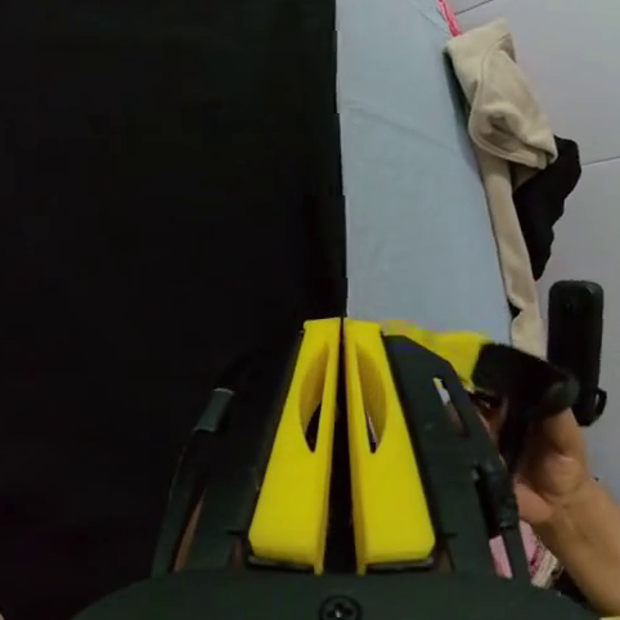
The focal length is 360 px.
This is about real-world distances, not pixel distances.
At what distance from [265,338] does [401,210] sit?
0.249 meters

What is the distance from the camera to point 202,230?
0.698ft

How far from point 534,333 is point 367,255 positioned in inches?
21.31

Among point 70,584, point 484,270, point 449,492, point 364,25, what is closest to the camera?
point 449,492

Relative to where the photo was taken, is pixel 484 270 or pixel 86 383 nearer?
pixel 86 383

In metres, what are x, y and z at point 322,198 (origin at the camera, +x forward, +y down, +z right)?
(0.291, -0.091, 0.009)

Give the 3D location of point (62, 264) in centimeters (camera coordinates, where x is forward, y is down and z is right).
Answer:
(15.5, -2.3, -12.1)

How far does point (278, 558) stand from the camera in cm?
5.8

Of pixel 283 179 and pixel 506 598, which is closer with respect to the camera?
pixel 506 598

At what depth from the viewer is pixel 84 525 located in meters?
0.140

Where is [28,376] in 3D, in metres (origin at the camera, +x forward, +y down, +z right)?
(0.137, 0.028, -0.130)

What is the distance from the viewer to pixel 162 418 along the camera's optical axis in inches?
7.12

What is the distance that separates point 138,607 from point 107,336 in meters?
0.148

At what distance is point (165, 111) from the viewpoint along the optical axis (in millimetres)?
199

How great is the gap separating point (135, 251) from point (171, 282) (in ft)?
0.086

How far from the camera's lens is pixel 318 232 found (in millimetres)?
284

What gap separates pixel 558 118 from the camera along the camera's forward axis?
0.809 meters

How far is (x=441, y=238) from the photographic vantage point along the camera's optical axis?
46.5 cm

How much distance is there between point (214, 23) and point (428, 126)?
0.373 m

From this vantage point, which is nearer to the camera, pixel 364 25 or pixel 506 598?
pixel 506 598

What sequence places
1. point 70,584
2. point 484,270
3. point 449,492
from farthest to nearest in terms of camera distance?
point 484,270, point 70,584, point 449,492

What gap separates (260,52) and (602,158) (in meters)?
0.989

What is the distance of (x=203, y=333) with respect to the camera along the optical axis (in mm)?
206
